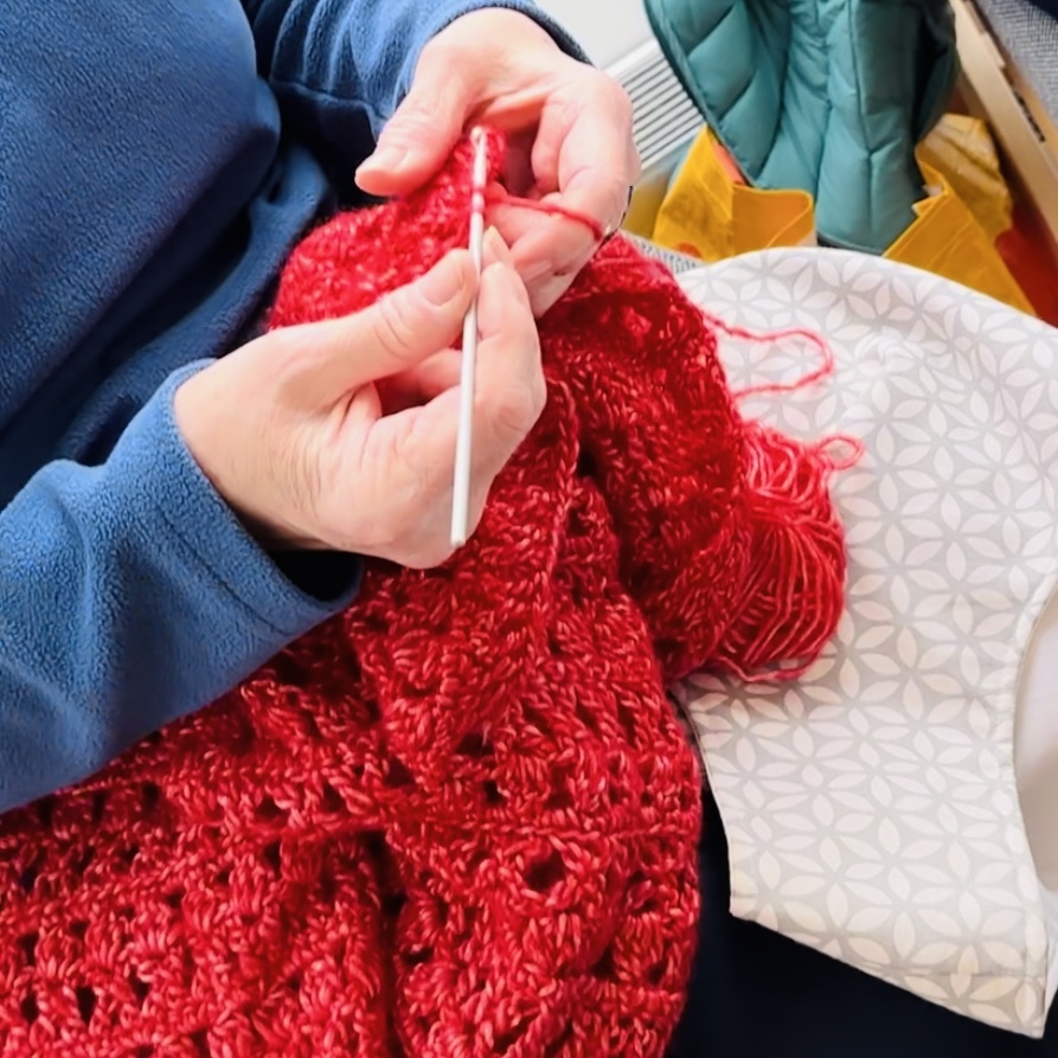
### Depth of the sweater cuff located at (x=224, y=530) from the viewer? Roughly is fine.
I'd estimate 87 cm.

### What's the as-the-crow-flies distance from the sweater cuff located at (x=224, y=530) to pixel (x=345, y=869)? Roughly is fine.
~18 cm

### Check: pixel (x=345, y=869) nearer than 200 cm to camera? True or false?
true

